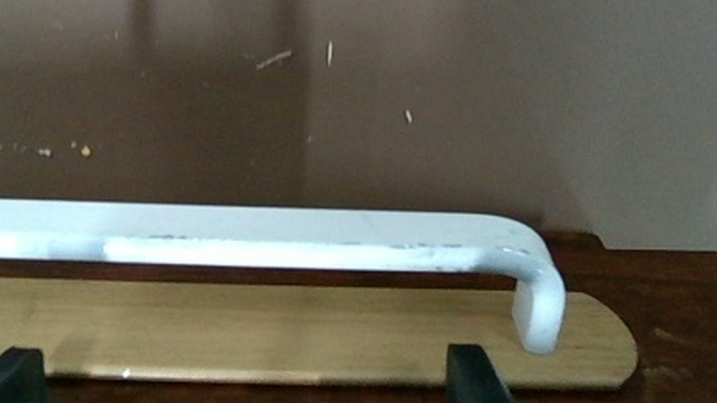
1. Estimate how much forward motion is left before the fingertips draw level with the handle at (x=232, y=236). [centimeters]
2.2
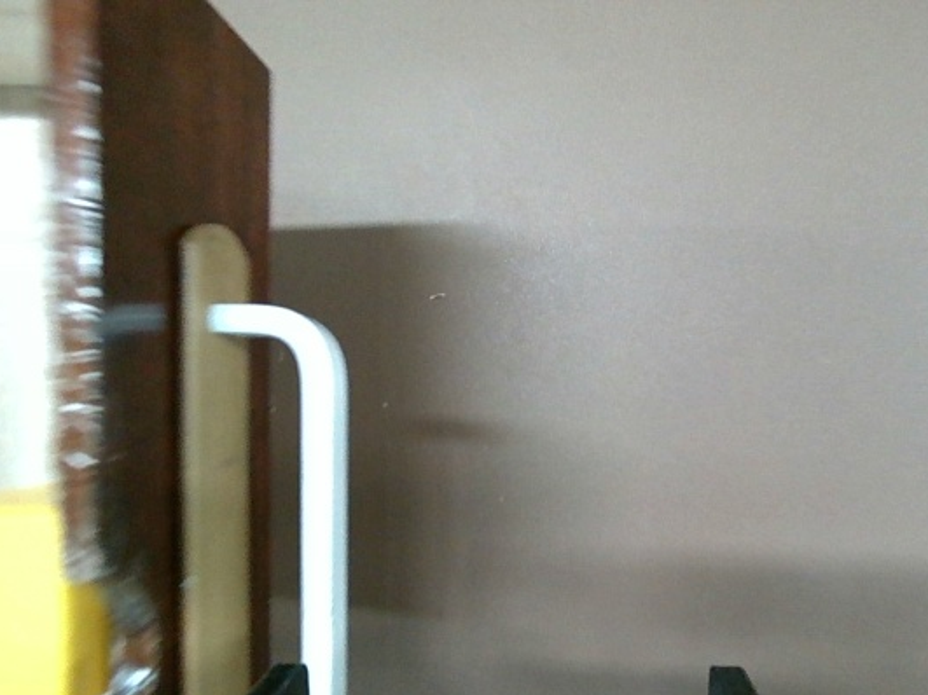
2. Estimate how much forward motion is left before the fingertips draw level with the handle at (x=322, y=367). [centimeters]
1.3
